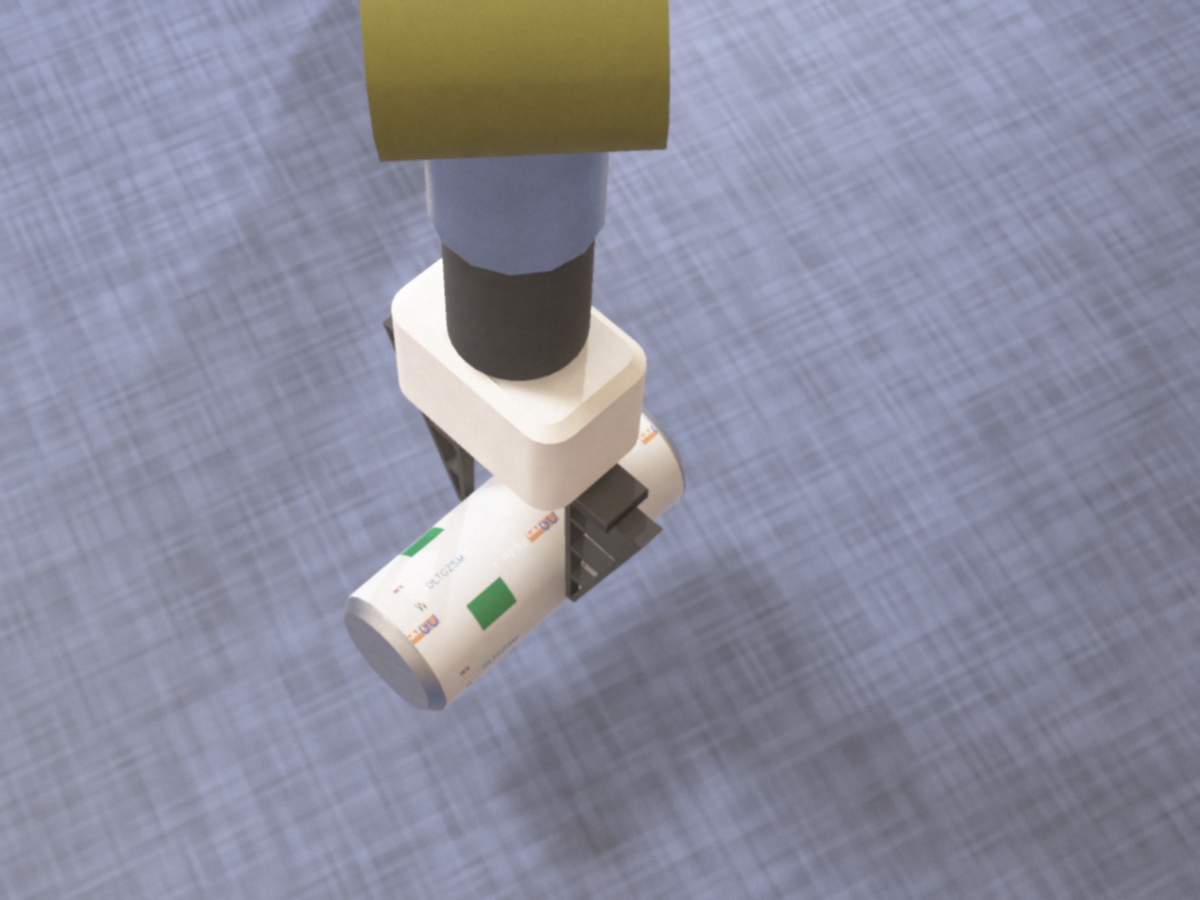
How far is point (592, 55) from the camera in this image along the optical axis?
0.425 m

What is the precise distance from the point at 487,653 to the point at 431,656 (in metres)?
0.024

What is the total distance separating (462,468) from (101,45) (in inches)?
15.31

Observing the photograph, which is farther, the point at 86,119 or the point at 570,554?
the point at 86,119

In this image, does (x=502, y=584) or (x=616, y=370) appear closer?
(x=616, y=370)

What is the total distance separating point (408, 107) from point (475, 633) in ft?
0.864

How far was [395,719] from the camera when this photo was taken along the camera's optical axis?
767mm

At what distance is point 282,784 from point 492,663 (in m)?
0.140

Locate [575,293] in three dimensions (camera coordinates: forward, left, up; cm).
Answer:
(52.6, 0.7, 4.5)

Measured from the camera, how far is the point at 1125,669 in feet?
2.547

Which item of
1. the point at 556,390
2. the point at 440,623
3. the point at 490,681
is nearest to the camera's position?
the point at 556,390

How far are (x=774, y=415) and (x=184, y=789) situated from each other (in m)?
0.304

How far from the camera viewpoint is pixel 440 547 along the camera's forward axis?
659mm

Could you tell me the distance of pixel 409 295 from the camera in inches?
22.42

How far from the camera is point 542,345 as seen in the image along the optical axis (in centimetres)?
53.7

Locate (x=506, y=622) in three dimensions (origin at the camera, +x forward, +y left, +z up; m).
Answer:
(0.658, 0.034, -0.062)

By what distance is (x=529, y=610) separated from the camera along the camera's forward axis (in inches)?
26.16

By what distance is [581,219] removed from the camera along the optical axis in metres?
0.491

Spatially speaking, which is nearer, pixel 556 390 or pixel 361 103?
pixel 556 390

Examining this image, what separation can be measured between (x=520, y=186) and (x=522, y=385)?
0.098m

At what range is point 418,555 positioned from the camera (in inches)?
25.97

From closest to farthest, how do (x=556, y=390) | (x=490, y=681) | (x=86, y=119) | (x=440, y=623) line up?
(x=556, y=390) → (x=440, y=623) → (x=490, y=681) → (x=86, y=119)

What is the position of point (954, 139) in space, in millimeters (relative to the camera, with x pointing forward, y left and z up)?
(901, -174, 152)
